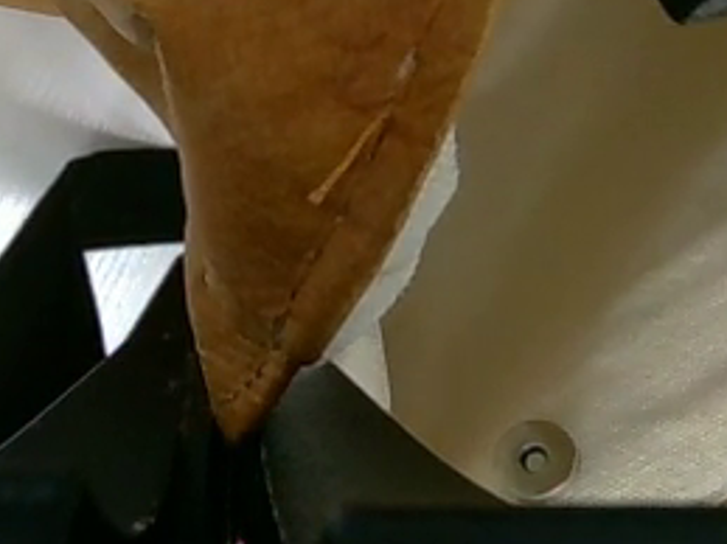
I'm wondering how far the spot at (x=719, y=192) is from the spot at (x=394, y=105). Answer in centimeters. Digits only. 13.3
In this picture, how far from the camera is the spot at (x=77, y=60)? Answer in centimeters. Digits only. 33.2
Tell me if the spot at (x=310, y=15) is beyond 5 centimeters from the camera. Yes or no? yes
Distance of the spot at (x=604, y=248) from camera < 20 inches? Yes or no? yes
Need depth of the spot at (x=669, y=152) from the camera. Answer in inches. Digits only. 8.2
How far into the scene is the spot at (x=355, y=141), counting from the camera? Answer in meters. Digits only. 0.083
